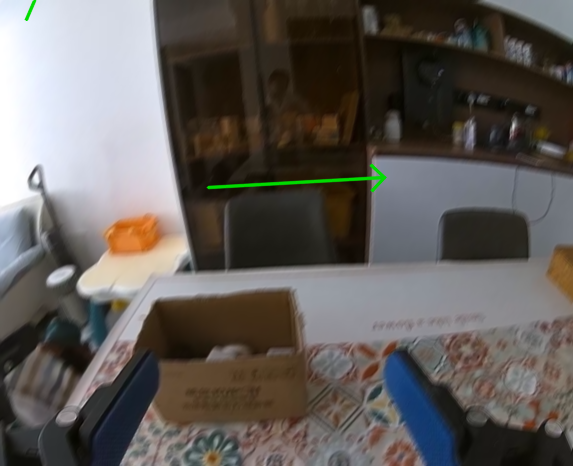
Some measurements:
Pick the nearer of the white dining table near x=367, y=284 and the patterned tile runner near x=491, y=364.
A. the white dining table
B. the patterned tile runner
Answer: B. the patterned tile runner
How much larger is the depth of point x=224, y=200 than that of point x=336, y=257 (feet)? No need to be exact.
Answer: 1 ft.
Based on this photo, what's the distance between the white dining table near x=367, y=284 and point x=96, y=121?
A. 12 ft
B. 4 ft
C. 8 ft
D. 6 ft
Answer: D. 6 ft
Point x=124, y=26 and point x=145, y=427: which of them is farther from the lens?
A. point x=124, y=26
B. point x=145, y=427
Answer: A. point x=124, y=26
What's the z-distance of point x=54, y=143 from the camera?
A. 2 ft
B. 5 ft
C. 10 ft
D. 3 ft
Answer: B. 5 ft
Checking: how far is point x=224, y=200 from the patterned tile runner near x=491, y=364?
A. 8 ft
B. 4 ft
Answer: B. 4 ft
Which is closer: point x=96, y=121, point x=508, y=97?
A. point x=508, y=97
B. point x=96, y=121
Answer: A. point x=508, y=97
